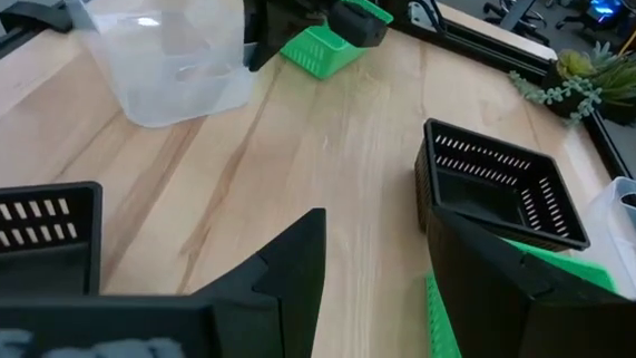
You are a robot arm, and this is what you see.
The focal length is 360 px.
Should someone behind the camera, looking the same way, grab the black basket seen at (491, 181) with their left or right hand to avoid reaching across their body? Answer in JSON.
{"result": "right"}
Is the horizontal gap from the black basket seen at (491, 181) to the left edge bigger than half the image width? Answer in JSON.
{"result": "yes"}
